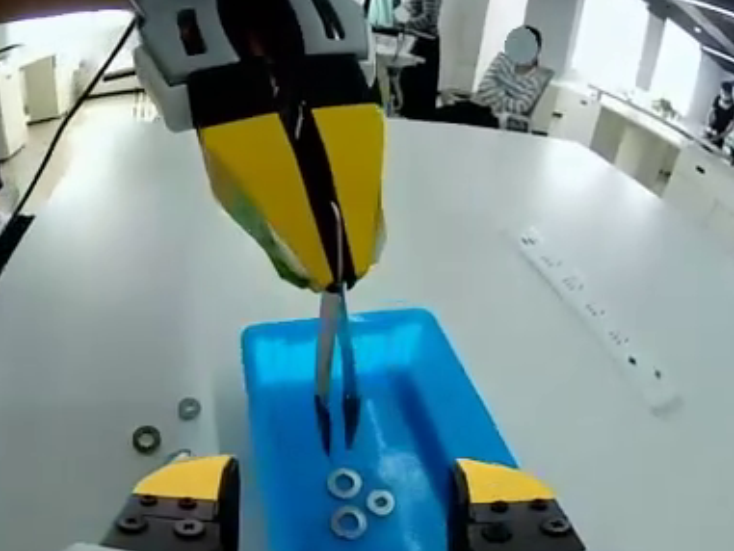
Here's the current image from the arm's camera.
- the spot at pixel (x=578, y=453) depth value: 10 in
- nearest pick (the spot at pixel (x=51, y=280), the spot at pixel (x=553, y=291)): the spot at pixel (x=51, y=280)
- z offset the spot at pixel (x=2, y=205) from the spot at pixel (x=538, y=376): 14 in
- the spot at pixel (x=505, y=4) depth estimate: 135 in
